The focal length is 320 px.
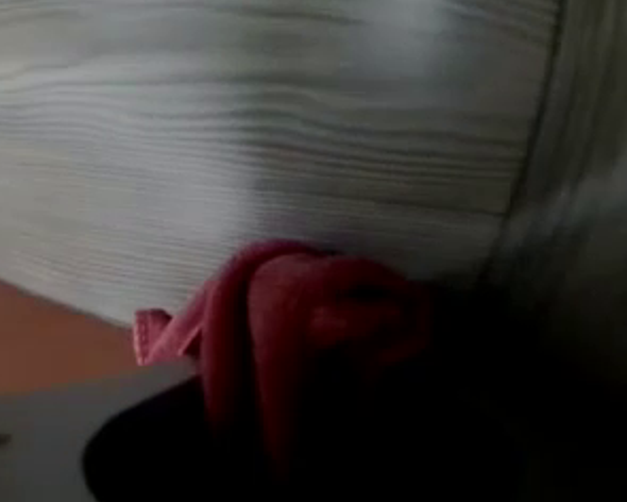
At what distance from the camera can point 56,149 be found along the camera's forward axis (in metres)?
0.10

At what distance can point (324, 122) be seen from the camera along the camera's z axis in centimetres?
8.5

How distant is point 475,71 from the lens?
72 millimetres

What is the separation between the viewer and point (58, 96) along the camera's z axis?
0.09 metres

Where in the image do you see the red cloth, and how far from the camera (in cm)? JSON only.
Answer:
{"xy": [296, 337], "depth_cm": 7.7}

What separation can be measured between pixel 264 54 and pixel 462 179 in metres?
0.07

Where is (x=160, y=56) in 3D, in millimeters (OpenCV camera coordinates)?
(-46, -56, 78)

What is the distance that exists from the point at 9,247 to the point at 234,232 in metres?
0.13

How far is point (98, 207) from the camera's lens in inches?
4.36

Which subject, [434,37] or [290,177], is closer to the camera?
[434,37]

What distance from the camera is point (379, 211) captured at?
0.322 feet

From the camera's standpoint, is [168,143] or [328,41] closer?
[328,41]

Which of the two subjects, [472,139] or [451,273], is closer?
[472,139]

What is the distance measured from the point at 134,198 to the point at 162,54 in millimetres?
53

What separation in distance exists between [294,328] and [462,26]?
0.09 meters

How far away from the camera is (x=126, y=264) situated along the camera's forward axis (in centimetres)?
12.4

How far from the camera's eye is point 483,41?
0.07m

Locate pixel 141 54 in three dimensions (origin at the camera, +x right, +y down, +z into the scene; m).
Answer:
(-0.053, -0.057, 0.078)
